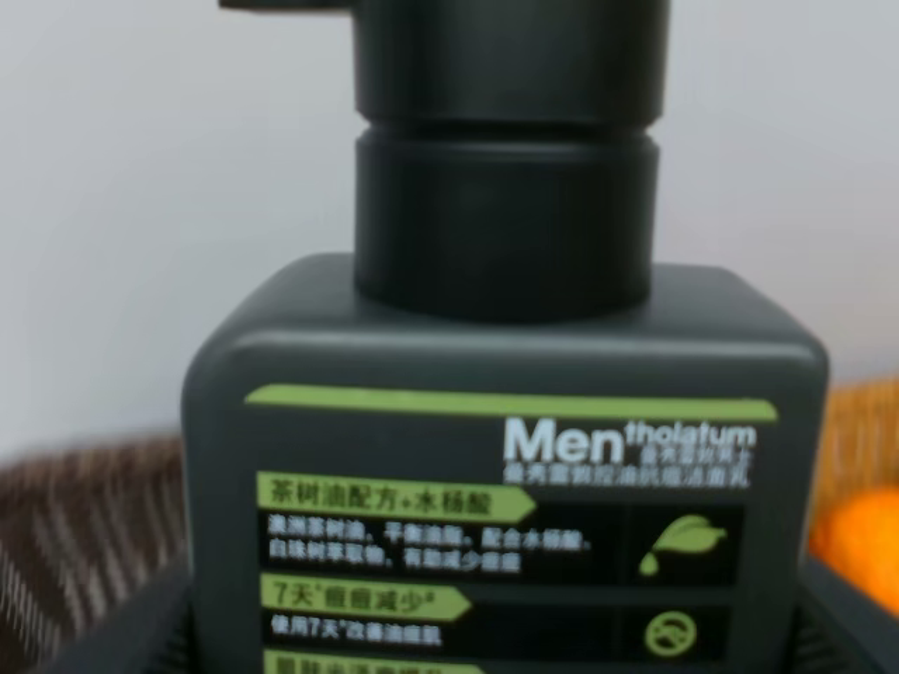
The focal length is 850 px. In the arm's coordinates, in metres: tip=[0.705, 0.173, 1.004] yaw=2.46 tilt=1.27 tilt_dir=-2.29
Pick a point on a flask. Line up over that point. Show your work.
Flask: pixel (497, 464)
Spot straight below the gripper: (479, 547)
Error right in the image: about -0.006 m (measured parallel to the ground, though from here the point appears right of the landing spot)
Error up in the image: about -0.026 m (measured parallel to the ground, though from here the point appears above the landing spot)
Image right, in the arm's axes = (cos(yaw), sin(yaw)) = (cos(2.46), sin(2.46)) = (-0.777, 0.630)
Image up, in the arm's axes = (-sin(yaw), cos(yaw)) = (-0.630, -0.777)
Move = error right * image right + error up * image up = -0.006 * (-0.777, 0.630) + (-0.026) * (-0.630, -0.777) = (0.021, 0.016) m
New position = tip + move = (0.705, 0.173) + (0.021, 0.016) = (0.726, 0.189) m
Length of the move = sqrt(0.021^2 + 0.016^2) = 0.026 m
Lined up before the move (within 0.02 m)? 0.026 >= 0.02, so no
